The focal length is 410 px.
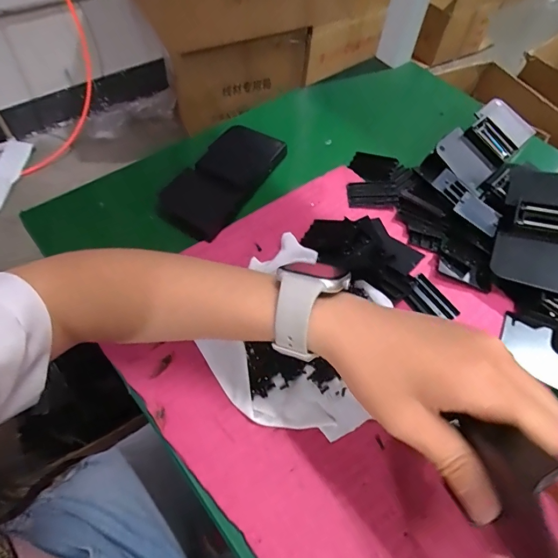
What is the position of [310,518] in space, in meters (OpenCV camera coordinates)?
(0.023, 0.171, 0.291)

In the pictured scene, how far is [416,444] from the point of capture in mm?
202

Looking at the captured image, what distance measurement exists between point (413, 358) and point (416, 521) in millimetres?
164

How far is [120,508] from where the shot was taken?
467 millimetres

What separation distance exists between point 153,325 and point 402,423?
0.547ft

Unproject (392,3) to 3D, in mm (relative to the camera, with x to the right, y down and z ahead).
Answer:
(157, -380, 563)

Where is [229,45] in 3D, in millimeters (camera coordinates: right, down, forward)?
(-156, -741, 1296)

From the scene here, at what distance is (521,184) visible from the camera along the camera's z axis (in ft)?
1.46

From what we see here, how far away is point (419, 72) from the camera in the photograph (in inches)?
24.67

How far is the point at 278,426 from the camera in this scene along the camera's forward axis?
1.048ft

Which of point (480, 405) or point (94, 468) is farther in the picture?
point (94, 468)

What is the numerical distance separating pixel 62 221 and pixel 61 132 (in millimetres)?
1339

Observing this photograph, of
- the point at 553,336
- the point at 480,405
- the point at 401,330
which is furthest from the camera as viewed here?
the point at 553,336

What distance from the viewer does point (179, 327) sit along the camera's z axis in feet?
0.91

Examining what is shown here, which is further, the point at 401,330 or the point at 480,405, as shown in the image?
the point at 401,330

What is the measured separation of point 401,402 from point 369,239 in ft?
0.72

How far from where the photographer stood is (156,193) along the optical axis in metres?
0.42

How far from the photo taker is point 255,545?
28.0cm

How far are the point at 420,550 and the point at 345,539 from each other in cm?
5.3

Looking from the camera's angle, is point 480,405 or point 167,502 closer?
point 480,405

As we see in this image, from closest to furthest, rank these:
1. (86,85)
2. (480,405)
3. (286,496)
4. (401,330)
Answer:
(480,405) → (401,330) → (286,496) → (86,85)

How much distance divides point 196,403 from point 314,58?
66.15 inches

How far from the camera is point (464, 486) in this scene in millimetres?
193
